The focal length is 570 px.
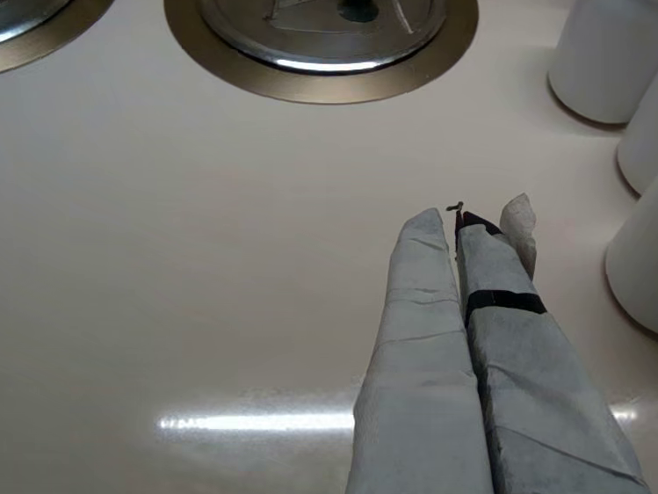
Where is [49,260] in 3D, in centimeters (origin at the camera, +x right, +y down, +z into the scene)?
(-17.9, 0.9, 39.7)

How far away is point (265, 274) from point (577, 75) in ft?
0.942

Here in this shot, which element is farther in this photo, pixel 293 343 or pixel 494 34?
pixel 494 34

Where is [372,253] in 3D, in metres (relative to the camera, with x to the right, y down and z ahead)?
(0.032, 0.004, 0.397)

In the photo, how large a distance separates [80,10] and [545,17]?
422 millimetres

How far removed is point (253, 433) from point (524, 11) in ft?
1.491

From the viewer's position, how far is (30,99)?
47.0 cm

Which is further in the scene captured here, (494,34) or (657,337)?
(494,34)

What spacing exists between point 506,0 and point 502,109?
150mm

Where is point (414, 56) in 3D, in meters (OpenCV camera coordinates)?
(0.076, -0.167, 0.493)

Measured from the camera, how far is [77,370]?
0.359 m

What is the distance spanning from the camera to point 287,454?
32.9cm

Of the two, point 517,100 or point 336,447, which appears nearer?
point 336,447

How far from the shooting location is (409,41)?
0.496 m

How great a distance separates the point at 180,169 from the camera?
0.436 metres

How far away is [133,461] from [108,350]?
7.0 centimetres

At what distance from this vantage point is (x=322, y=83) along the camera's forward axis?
47.9 centimetres

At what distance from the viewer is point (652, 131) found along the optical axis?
1.233 feet

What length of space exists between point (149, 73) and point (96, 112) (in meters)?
0.055

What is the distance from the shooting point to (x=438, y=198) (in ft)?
1.375

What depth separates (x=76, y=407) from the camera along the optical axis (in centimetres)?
34.8
